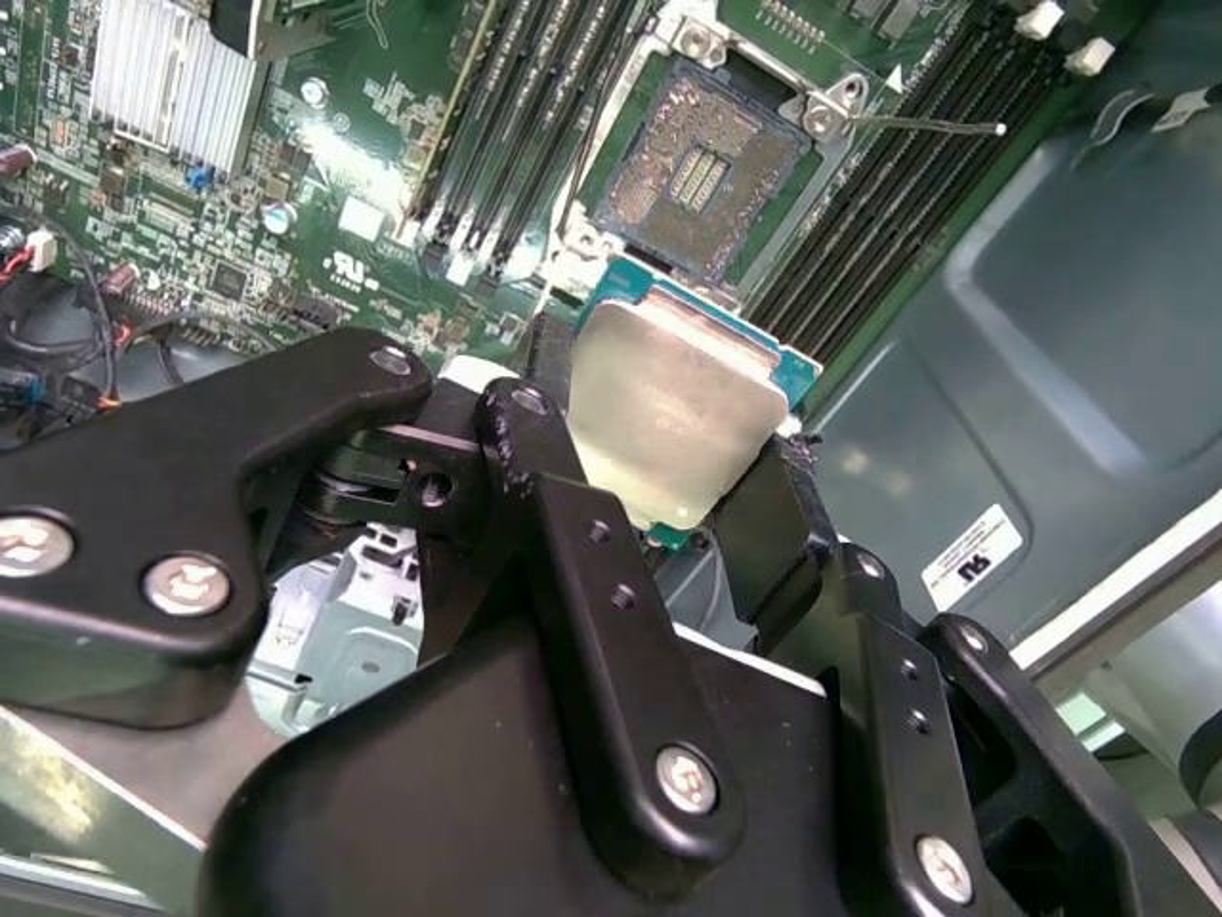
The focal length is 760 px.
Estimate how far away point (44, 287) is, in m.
0.28
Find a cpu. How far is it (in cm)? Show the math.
Location: (673, 409)
Endpoints: (572, 355), (754, 459)
Size in the image = √((754 - 572)² + (459 - 355)²) = 210 px
Real size ≈ 4.1 cm
Distance from the camera = focal length × real size / size in the image = 760 × 4.1 / 210 = 14.8 cm
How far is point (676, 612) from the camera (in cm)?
34.4
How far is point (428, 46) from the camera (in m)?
0.23
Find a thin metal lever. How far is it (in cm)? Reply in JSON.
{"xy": [936, 128], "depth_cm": 23.7}
